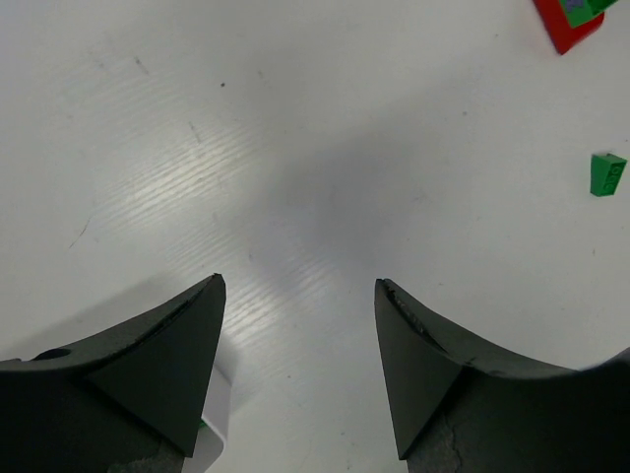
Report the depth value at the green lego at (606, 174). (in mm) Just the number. 319
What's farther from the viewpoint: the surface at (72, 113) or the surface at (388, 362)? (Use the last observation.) surface at (72, 113)
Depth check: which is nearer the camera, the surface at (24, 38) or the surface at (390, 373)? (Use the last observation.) surface at (390, 373)
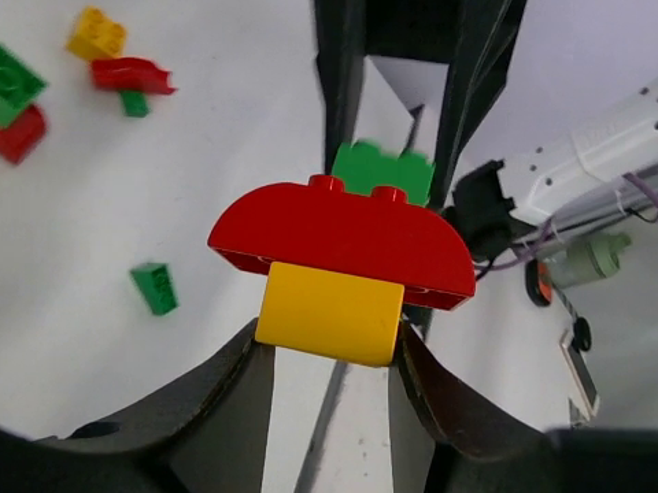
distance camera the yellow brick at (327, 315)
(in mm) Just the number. 119
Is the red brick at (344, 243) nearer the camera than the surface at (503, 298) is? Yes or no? Yes.
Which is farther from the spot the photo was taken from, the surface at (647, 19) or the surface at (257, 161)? surface at (647, 19)
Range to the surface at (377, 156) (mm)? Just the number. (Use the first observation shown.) 305
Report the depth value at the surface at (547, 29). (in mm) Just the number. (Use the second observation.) 701
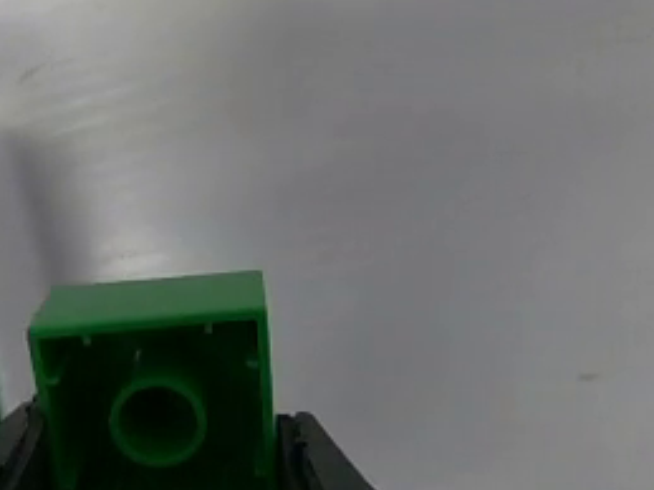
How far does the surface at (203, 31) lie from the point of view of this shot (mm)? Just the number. 255
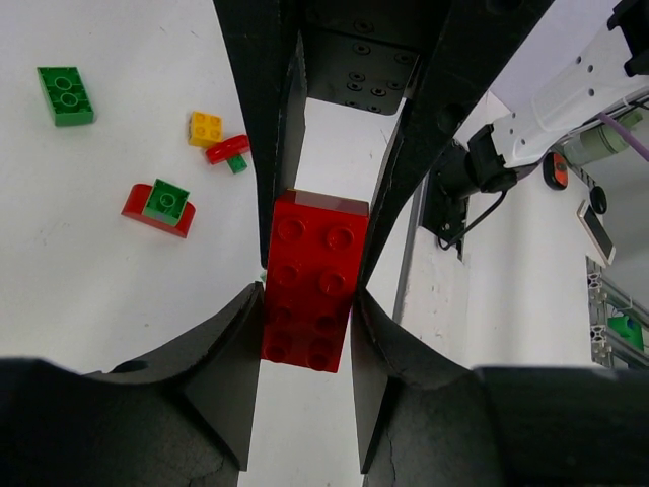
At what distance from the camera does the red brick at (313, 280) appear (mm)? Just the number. 136
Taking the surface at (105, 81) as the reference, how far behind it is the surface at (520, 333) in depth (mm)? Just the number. 283
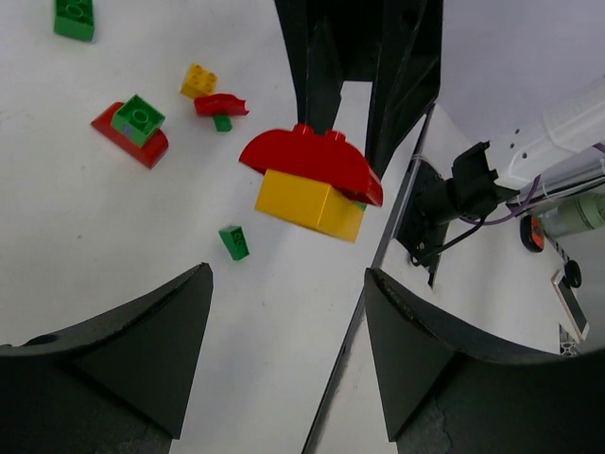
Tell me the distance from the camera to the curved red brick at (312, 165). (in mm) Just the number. 154
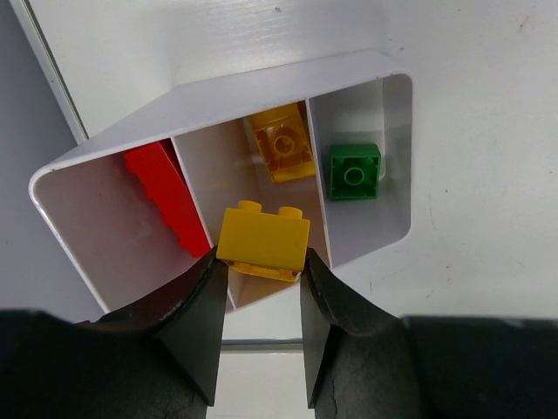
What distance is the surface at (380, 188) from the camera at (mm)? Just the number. 233
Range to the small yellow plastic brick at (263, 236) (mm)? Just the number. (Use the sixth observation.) 130
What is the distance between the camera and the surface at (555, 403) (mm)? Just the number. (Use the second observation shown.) 833
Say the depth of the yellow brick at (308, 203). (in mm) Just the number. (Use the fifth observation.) 153
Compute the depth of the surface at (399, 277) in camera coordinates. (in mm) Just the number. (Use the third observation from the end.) 551
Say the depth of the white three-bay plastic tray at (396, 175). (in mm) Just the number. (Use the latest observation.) 209
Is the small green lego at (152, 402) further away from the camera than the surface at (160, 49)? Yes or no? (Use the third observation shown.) No.
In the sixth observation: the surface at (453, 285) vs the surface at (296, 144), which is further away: surface at (453, 285)
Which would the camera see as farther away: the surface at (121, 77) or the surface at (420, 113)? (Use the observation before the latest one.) surface at (121, 77)
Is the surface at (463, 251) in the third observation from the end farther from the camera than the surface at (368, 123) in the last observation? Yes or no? Yes.
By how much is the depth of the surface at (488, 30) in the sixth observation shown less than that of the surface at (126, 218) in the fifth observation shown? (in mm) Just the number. 133
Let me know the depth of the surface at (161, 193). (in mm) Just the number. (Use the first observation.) 288
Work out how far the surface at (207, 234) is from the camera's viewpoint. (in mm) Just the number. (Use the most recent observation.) 149
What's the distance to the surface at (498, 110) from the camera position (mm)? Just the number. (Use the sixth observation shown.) 219
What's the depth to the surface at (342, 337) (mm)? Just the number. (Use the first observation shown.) 329
